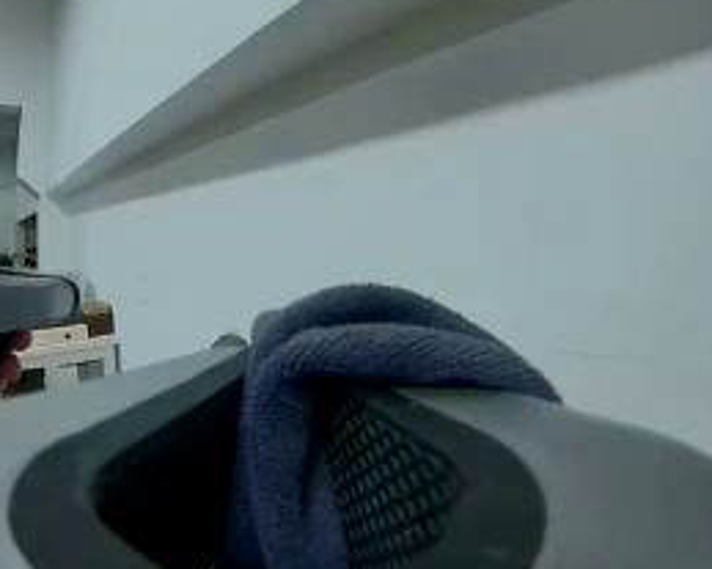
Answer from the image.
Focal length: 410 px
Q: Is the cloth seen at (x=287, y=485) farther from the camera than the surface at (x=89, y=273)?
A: no
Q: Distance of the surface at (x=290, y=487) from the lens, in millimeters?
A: 103mm.
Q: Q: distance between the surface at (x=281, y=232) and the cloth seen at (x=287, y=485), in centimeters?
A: I get 70.4cm.
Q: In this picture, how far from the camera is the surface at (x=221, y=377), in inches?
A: Depth: 3.8in.
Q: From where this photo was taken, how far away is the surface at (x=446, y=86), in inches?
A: About 19.2in.
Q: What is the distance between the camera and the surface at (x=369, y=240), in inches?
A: 24.9in.
